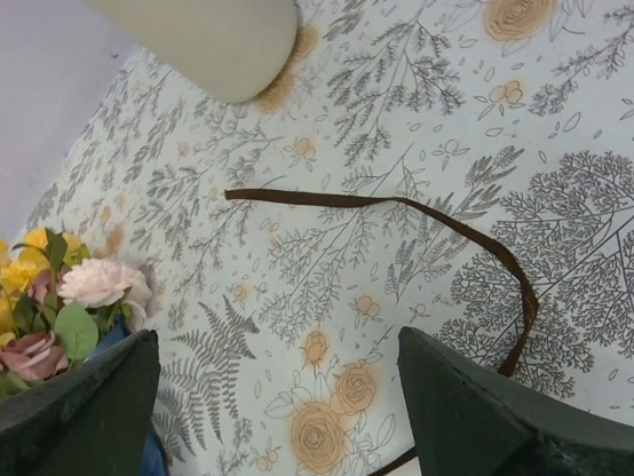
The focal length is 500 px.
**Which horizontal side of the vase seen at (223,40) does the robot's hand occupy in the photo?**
right

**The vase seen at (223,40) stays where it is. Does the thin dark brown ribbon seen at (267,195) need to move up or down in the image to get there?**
up

